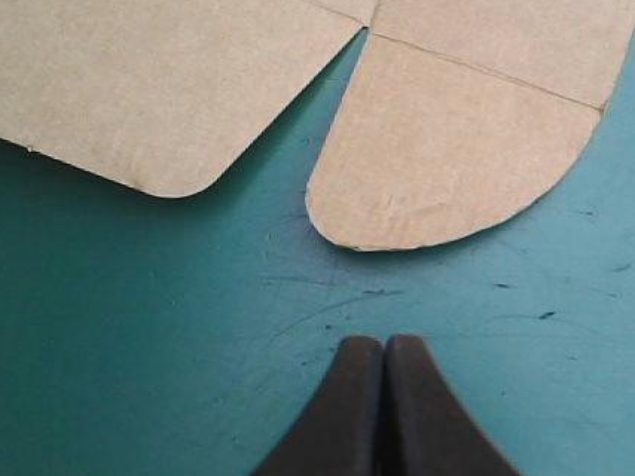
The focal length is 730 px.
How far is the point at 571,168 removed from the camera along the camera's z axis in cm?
27.2

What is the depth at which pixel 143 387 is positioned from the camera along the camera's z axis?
27.6cm

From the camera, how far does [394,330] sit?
0.27 metres

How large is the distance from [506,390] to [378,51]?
0.450 feet

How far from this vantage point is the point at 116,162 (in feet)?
0.93

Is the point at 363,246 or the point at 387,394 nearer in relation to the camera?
the point at 387,394

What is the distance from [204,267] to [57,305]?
0.183ft

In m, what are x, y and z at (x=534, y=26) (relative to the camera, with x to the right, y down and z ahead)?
(0.085, -0.083, 0.280)

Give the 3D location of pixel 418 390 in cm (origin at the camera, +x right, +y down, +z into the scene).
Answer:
(1.4, 2.0, 9.9)

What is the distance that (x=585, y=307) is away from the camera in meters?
0.26

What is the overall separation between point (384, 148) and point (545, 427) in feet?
0.38

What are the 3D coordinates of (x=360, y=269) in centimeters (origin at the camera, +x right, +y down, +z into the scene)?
(1.6, 1.2, 27.4)

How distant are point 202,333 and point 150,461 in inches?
1.86

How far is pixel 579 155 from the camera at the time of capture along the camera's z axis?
0.888ft

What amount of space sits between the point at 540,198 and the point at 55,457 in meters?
0.20

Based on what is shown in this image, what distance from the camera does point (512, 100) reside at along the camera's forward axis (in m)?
0.28

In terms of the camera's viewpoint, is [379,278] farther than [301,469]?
Yes

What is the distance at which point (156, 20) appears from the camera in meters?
0.29

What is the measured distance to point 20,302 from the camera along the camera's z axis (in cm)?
28.6

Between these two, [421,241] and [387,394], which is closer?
[387,394]

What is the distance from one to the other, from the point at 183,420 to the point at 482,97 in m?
0.16
